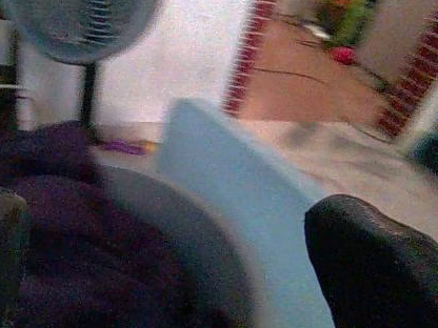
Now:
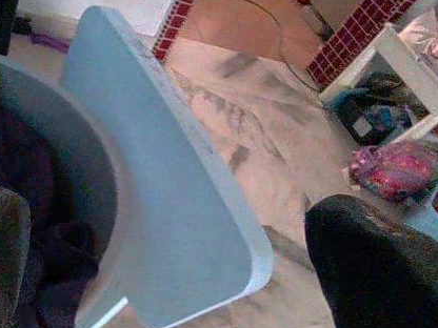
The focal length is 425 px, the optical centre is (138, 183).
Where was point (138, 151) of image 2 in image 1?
[253, 225]
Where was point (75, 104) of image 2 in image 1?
[180, 190]
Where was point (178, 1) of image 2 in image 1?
[232, 87]
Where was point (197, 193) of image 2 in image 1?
hidden
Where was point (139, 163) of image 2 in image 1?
[256, 237]
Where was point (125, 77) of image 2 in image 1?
[224, 155]
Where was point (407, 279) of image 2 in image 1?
on the gripper
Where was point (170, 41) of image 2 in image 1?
hidden
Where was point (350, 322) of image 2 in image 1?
on the gripper
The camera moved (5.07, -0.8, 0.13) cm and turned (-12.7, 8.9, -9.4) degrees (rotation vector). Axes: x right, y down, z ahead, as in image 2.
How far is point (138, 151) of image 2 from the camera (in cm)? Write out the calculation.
Same point in image 1: (253, 225)
Lens distortion: small
With the camera's turn undone = (253, 225) rotated by (12.7, -8.9, 9.4) degrees = (184, 143)
Shift in x = 184 − 138 = 46 px
Pixels from centre = 184 − 138 = 46 px
Depth = (focal length × move right − pixels from centre × move ahead) ÷ shift = (425 × 5.07 − 46 × 0.13) ÷ 46 = (2154.75 − 5.98) ÷ 46 = 2148.77 ÷ 46 = 46.7 cm
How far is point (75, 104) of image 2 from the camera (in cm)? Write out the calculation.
Same point in image 1: (180, 190)
Lens distortion: small
With the camera's turn undone = (180, 190) rotated by (12.7, -8.9, 9.4) degrees = (120, 96)
Shift in x = 120 − 75 = 45 px
Pixels from centre = 120 − 138 = -18 px
Depth = (focal length × move right − pixels from centre × move ahead) ÷ shift = (425 × 5.07 − (-18) × 0.13) ÷ 45 = (2154.75 − (-2.34)) ÷ 45 = 2157.09 ÷ 45 = 47.9 cm
